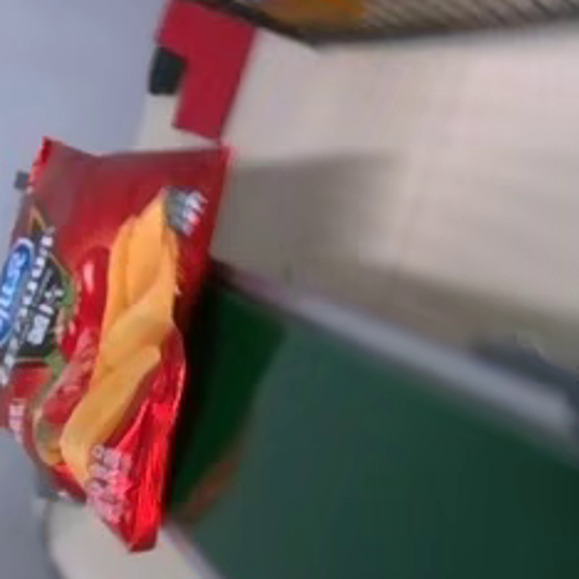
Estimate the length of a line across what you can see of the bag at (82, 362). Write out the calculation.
Physical size ≈ 13.8 cm
Opposite edges: (59, 491), (121, 155)
Apparent size = √((121 − 59)² + (491 − 155)²) = 342 px
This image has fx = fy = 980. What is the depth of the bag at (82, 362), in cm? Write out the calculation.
Depth = focal length × physical size ÷ apparent size = 980 × 13.8 ÷ 342 = 39.5 cm
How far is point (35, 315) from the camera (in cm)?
43.8
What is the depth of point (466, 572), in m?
0.193
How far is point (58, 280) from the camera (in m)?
0.421
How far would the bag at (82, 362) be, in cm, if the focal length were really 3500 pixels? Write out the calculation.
Depth = focal length × physical size ÷ apparent size = 3500 × 13.8 ÷ 342 = 141.2 cm
